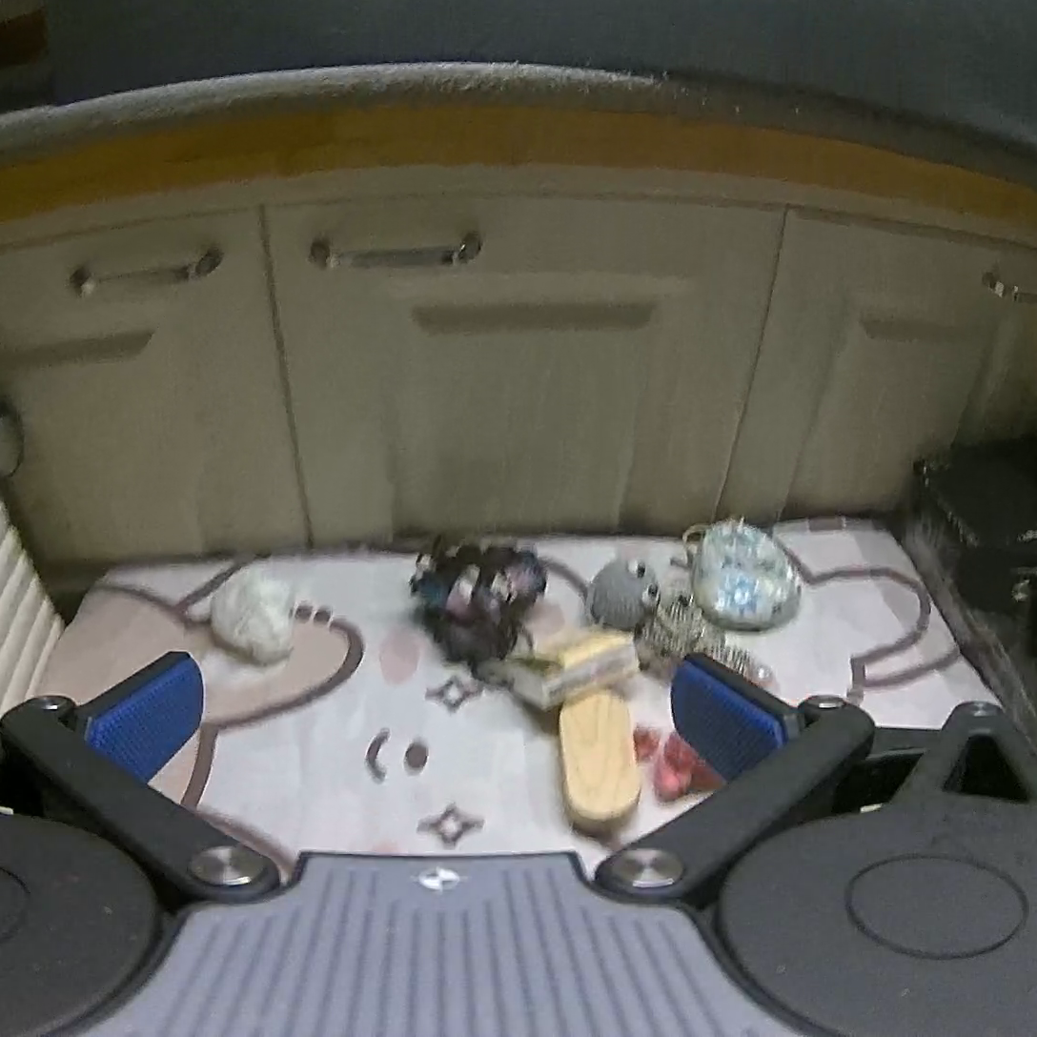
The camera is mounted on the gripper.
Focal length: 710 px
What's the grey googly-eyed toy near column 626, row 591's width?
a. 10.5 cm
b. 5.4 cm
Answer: b
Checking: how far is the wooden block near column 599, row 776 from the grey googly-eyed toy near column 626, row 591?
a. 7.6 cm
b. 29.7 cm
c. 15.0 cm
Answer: c
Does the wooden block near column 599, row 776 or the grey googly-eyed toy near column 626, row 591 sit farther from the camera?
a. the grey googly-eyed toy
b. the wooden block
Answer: a
